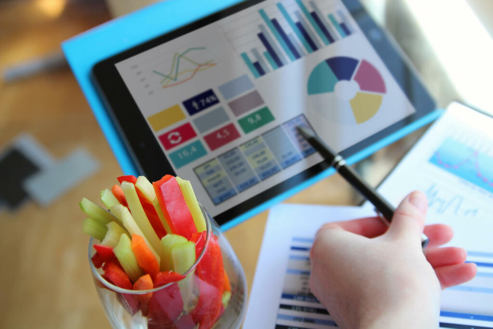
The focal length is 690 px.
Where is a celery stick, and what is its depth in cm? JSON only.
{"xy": [139, 214], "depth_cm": 42.4}
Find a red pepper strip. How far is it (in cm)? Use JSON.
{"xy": [175, 207], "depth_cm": 42.2}
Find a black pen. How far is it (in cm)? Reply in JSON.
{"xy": [352, 177], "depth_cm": 53.1}
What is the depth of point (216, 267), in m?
0.44
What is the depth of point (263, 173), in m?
0.54
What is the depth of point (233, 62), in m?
0.57
